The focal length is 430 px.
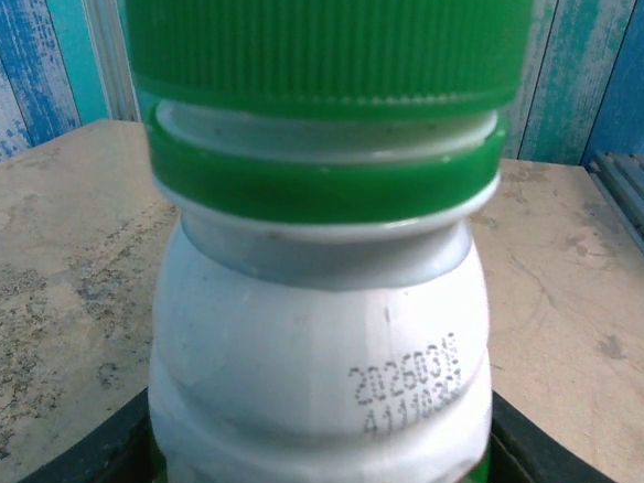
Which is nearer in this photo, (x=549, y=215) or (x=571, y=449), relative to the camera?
(x=571, y=449)

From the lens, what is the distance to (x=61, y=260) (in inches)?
13.67

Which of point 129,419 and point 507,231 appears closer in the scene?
point 129,419

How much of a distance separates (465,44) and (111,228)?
0.402 metres

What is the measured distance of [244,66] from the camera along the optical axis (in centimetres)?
4.9

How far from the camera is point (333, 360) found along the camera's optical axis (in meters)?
0.054

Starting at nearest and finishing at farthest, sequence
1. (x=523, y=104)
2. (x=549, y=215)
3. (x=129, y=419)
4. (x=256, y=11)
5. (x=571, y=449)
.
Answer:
(x=256, y=11) → (x=129, y=419) → (x=571, y=449) → (x=549, y=215) → (x=523, y=104)

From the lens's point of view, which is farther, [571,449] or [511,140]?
[511,140]

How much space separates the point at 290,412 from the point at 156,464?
32mm

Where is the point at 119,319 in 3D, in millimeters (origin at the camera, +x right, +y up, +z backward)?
(-138, -53, -290)

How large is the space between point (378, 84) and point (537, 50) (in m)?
0.593

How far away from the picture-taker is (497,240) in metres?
0.383

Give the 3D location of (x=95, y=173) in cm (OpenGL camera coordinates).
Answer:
(-26.6, 8.0, -49.6)

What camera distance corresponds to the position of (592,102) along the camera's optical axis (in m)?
0.550

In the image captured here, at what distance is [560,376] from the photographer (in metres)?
0.256

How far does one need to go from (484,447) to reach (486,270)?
0.299 m

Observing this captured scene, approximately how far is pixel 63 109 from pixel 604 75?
0.741 meters

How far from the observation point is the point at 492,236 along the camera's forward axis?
391 mm

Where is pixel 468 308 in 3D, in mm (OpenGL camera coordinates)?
(22, -10, -65)

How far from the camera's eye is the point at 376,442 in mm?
56

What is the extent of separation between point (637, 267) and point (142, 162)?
525 mm

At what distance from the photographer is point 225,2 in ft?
0.150

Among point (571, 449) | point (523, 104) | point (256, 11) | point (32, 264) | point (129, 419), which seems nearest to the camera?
point (256, 11)
